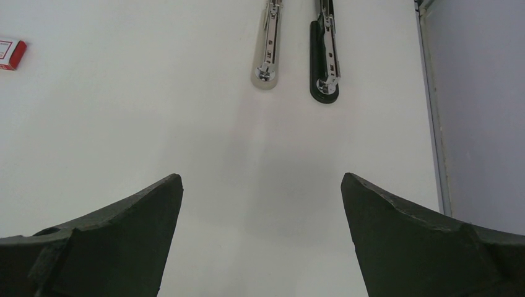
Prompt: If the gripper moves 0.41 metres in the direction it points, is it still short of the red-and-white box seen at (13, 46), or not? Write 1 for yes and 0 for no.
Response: 0

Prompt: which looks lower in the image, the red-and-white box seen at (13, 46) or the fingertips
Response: the fingertips

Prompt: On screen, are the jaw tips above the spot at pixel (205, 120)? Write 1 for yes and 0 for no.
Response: 0

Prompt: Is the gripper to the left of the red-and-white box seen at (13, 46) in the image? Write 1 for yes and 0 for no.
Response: 0

